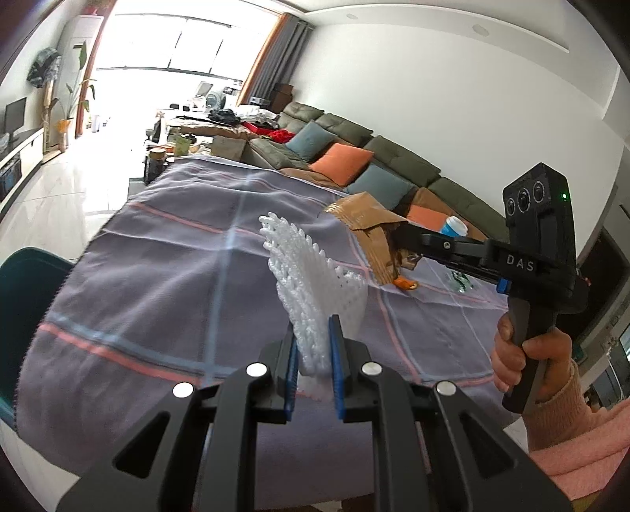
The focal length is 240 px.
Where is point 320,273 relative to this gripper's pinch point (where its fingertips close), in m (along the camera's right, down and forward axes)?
(0.003, -0.027, 0.019)

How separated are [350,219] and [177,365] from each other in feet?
0.457

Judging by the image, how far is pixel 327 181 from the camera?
1.774 meters

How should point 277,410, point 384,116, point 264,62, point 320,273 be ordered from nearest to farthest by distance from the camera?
point 277,410, point 320,273, point 384,116, point 264,62

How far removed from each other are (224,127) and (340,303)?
248.5 centimetres

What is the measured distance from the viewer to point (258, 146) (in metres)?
2.006

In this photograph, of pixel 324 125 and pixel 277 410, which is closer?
pixel 277 410

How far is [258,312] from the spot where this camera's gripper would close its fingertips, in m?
0.062

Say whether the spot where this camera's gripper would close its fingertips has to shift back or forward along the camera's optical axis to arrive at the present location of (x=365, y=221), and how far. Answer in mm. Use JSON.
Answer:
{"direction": "forward", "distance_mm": 21}

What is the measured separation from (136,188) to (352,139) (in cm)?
186.5

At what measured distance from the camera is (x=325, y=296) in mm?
144

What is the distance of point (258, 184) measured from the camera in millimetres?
346

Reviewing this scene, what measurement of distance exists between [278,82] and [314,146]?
1.998m

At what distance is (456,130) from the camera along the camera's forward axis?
1545mm

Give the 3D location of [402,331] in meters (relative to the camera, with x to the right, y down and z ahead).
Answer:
(0.088, 0.070, 0.229)

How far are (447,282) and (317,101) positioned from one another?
312.4 cm

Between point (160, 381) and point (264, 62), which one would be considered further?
point (264, 62)

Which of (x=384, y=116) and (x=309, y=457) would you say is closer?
(x=309, y=457)

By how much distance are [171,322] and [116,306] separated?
0.041m

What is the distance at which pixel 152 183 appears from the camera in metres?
0.257

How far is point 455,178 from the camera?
63.88 inches

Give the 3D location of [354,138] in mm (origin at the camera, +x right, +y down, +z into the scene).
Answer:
(360, -1152, 2045)

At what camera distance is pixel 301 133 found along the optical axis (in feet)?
7.123

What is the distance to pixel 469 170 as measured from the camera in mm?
1530

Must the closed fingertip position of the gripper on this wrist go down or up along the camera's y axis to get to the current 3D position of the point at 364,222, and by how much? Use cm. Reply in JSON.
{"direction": "up", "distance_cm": 5.9}

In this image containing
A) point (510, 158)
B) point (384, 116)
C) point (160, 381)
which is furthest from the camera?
point (384, 116)

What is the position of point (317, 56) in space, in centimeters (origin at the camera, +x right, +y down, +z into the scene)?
(1.0, -296.9, 258.7)
